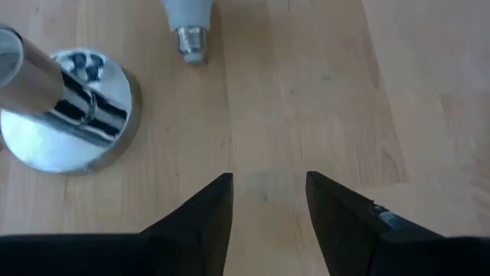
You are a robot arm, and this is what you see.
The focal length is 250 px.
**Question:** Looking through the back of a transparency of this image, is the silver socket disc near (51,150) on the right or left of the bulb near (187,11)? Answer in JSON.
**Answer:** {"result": "right"}

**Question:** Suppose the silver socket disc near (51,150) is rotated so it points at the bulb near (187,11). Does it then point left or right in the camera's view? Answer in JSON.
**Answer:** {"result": "right"}

